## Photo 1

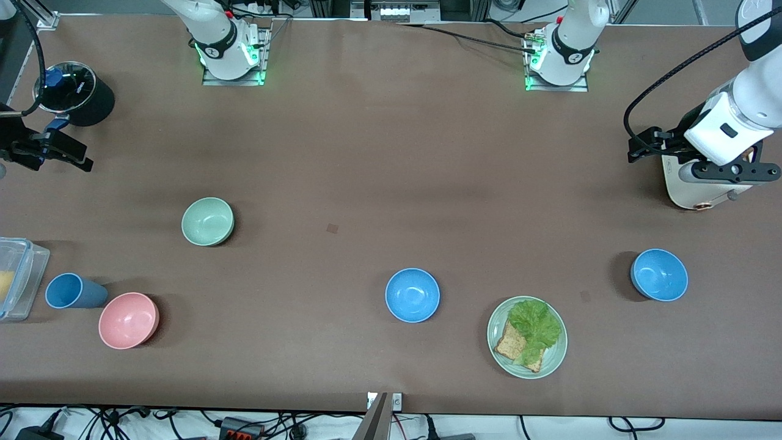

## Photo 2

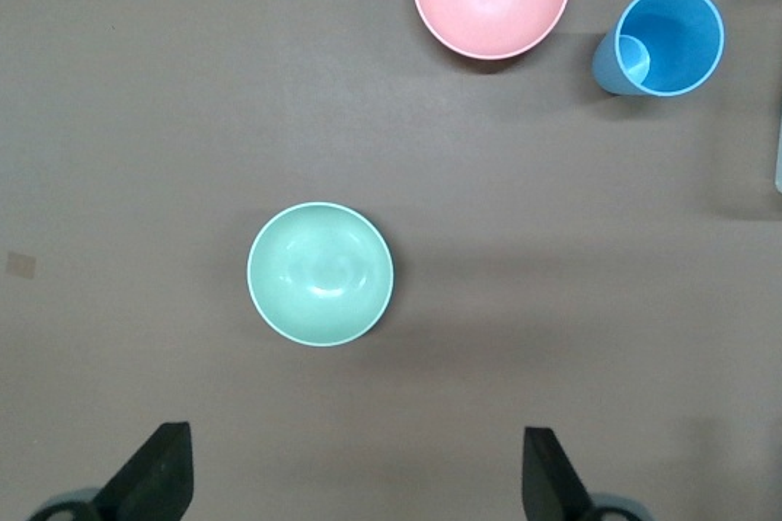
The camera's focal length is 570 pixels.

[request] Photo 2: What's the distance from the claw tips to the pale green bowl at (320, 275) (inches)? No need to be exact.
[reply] ~16 in
